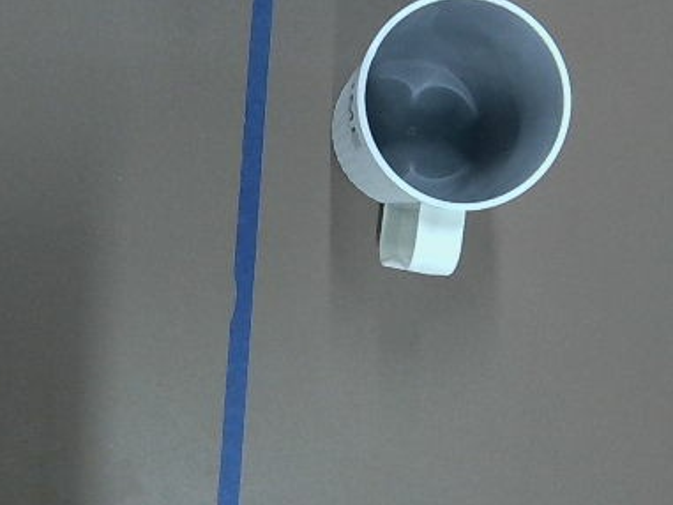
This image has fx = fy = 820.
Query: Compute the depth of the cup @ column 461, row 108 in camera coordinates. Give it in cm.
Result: It's about 40.2 cm away.
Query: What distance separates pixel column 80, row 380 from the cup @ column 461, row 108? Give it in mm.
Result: ~225 mm
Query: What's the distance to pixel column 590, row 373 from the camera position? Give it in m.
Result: I'd say 0.417 m.
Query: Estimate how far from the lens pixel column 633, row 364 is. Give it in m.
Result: It's 0.419 m away.
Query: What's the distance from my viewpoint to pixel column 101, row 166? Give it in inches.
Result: I'd estimate 15.0 in.
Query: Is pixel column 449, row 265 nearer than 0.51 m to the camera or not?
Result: Yes
